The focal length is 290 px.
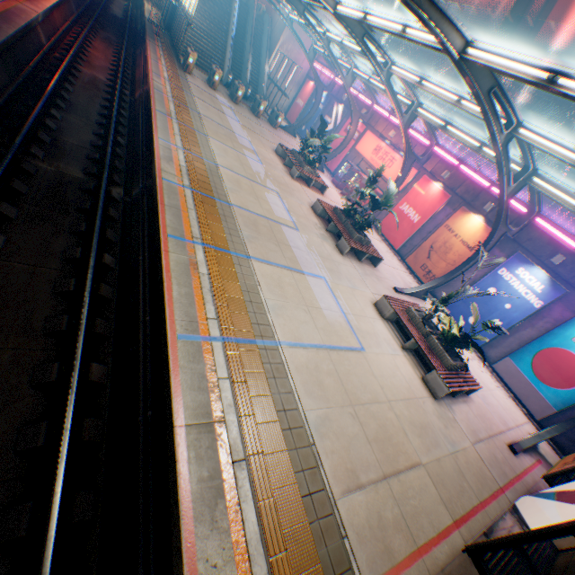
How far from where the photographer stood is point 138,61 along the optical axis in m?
20.2

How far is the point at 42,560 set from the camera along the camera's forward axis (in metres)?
3.31

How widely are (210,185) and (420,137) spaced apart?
47.9 ft

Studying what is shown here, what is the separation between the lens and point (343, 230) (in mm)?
14008

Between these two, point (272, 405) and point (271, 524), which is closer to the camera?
point (271, 524)

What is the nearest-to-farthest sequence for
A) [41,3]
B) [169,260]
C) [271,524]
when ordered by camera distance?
[271,524] → [169,260] → [41,3]

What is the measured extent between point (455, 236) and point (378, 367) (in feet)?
37.5

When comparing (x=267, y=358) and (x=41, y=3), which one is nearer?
(x=267, y=358)

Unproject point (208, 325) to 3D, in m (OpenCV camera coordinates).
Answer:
(-1.62, 0.79, 5.93)

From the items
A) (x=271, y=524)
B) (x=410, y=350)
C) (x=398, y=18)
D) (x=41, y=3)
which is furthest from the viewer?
(x=398, y=18)

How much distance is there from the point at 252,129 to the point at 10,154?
53.1 feet

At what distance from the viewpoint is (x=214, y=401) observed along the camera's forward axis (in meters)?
4.88

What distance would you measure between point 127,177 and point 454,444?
13557 mm

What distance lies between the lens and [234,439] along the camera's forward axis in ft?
15.1

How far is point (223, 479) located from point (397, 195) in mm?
19974

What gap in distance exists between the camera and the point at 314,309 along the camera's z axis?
866cm

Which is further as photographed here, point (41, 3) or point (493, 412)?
point (41, 3)

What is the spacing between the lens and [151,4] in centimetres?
3756

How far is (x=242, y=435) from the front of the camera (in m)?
4.73

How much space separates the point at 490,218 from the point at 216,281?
15.1 metres

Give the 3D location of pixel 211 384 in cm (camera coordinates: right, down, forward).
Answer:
(-134, 170, 507)

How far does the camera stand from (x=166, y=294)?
5.88 metres

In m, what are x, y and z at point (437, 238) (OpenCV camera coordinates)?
(8.80, -2.88, 16.91)
